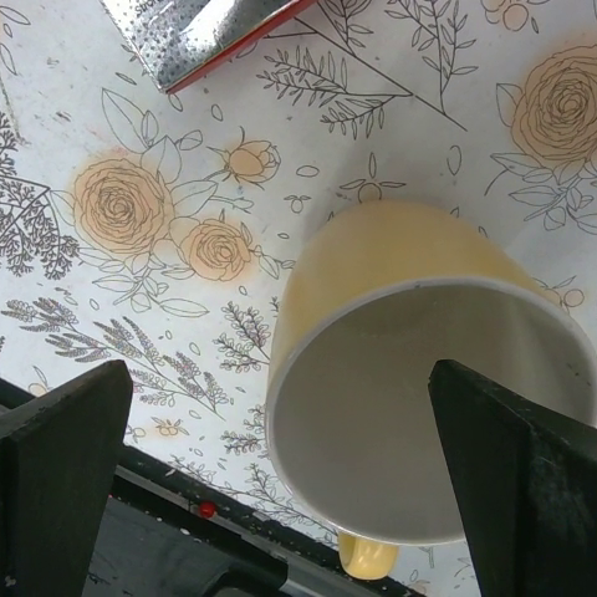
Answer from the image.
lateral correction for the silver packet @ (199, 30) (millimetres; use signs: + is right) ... -22
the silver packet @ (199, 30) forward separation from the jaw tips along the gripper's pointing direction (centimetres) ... 7.0
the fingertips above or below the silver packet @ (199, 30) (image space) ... below
